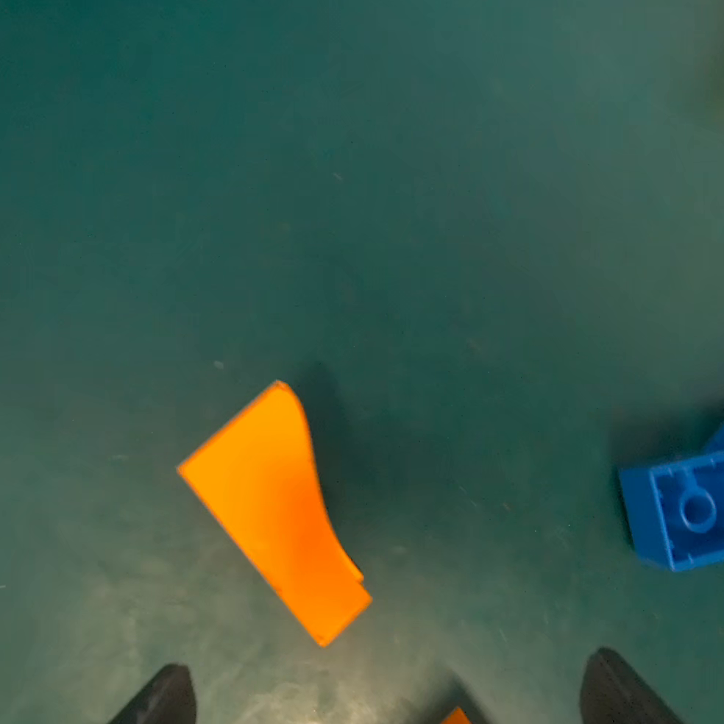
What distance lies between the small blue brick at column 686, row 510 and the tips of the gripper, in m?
roughly 0.137 m
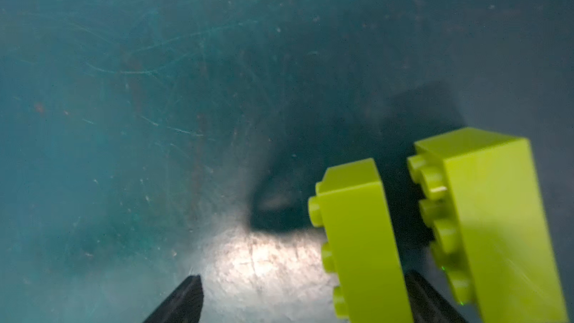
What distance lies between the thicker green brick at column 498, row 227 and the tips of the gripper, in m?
roughly 0.071 m
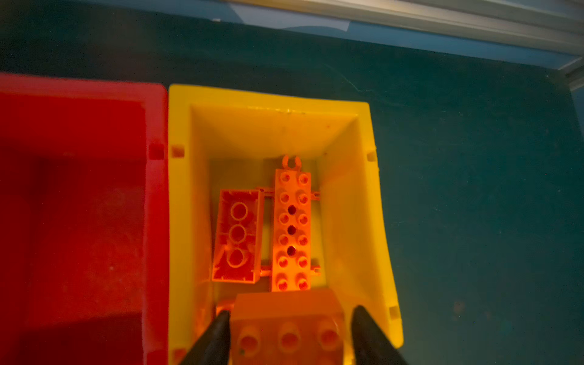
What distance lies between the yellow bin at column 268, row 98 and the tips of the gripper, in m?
roughly 0.109 m
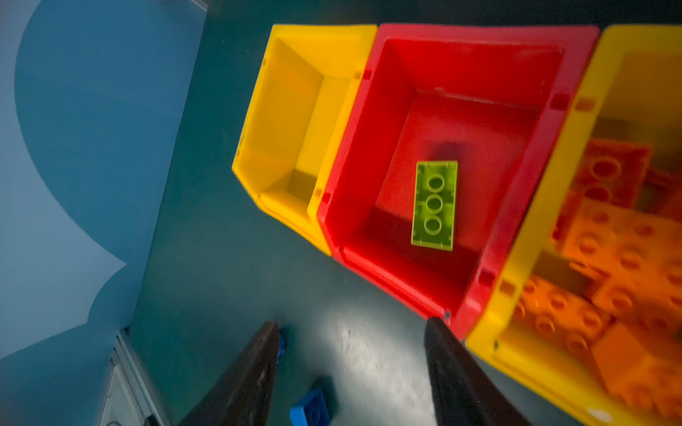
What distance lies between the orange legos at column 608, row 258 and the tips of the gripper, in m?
roughly 0.144 m
